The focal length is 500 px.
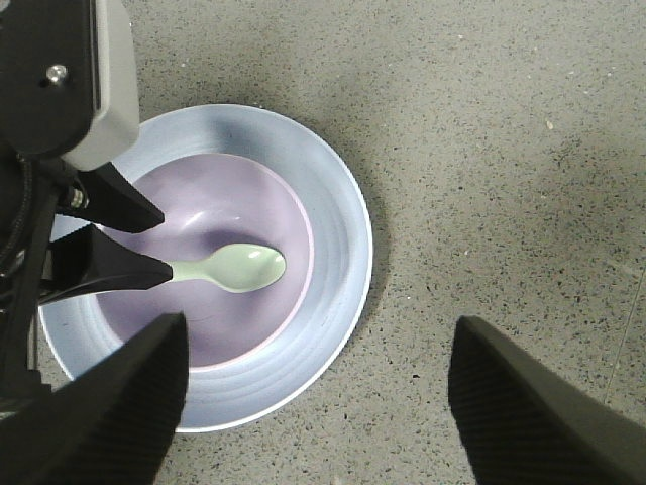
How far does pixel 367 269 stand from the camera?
32.3 centimetres

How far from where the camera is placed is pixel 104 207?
25.1 cm

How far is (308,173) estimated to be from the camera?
1.198 feet

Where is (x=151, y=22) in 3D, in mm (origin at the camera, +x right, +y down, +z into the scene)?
(-153, -179, 451)

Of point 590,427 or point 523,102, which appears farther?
point 523,102

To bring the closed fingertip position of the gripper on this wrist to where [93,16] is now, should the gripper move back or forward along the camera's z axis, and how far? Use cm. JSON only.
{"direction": "forward", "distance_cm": 2.7}

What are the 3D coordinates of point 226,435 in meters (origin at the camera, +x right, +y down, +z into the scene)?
(-0.062, 0.134, 0.318)

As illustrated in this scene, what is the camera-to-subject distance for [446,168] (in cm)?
37.8

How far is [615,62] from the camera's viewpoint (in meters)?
0.404

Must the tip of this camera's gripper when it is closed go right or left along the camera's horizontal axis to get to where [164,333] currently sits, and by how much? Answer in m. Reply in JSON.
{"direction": "left", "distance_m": 0.033}

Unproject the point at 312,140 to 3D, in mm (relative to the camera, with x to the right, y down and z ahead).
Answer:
(-9, -60, 362)

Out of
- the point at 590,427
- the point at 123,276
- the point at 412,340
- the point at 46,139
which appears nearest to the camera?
the point at 590,427

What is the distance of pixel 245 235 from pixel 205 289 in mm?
46

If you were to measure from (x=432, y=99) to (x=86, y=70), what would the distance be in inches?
11.92

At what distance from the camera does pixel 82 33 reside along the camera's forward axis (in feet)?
0.480

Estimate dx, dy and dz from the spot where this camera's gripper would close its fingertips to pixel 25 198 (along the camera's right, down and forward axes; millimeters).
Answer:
(-101, -39, 51)

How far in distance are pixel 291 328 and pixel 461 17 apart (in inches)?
11.73

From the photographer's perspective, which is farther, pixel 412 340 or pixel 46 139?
pixel 412 340

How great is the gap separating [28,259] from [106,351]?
18.2 cm

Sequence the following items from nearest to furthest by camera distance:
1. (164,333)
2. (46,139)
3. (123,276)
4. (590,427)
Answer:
(590,427), (164,333), (46,139), (123,276)

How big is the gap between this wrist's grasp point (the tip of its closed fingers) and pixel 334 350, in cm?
19.2

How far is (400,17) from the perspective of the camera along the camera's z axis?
435 mm

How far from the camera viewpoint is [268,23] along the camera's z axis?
1.448 ft

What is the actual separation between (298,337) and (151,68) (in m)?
0.265

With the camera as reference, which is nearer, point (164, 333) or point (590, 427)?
point (590, 427)

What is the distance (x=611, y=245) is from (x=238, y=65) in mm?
317

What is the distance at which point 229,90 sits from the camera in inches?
16.38
